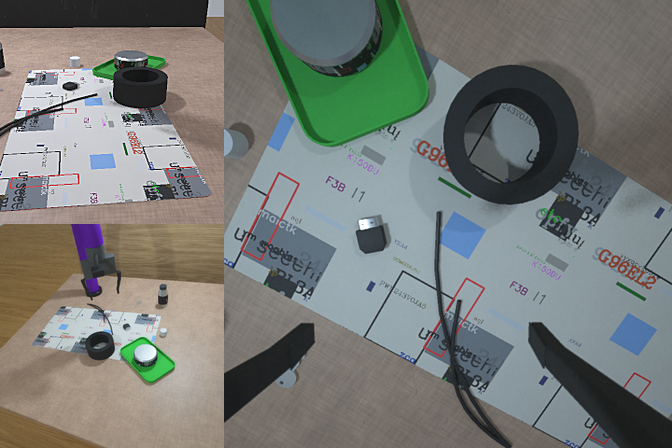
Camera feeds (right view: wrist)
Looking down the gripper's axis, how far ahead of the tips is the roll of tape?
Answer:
135 mm
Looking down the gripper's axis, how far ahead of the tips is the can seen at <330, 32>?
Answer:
128 mm
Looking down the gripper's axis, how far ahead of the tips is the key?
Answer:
176 mm
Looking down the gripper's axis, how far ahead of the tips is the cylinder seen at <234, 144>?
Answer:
152 mm
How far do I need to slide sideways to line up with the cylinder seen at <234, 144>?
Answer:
left 180 mm
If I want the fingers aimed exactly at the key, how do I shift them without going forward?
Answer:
left 159 mm, down 139 mm
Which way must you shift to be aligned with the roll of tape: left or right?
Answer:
right
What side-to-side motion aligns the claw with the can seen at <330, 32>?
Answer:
left 81 mm
